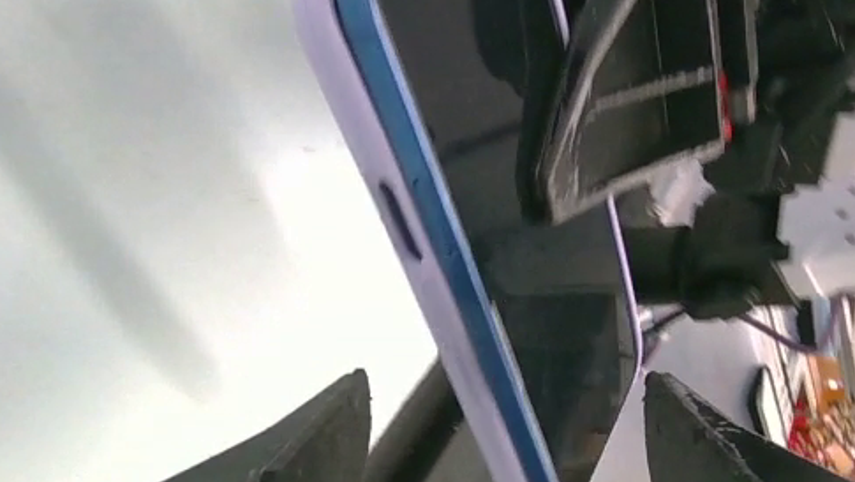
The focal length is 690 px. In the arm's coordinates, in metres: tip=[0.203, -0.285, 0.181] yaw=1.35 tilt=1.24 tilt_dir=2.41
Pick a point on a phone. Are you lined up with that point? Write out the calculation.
Phone: pixel (432, 30)
Where the gripper would land if lowered vertically: (119, 381)
Error right in the image: about -0.021 m (as if seen from straight overhead; perspective puts the point's pixel right of the landing spot)
Error up in the image: about 0.072 m
Image right, in the arm's axes = (cos(yaw), sin(yaw)) = (cos(1.35), sin(1.35)) = (0.219, 0.976)
Image up, in the arm's axes = (-sin(yaw), cos(yaw)) = (-0.976, 0.219)
Move = error right * image right + error up * image up = -0.021 * (0.219, 0.976) + 0.072 * (-0.976, 0.219) = (-0.075, -0.005) m
Target = tip + move = (0.203, -0.285) + (-0.075, -0.005) = (0.128, -0.290) m
Distance to move = sqrt((-0.075)^2 + (-0.005)^2) = 0.075 m
Lined up (within 0.02 m)? 0.075 >= 0.02, so no
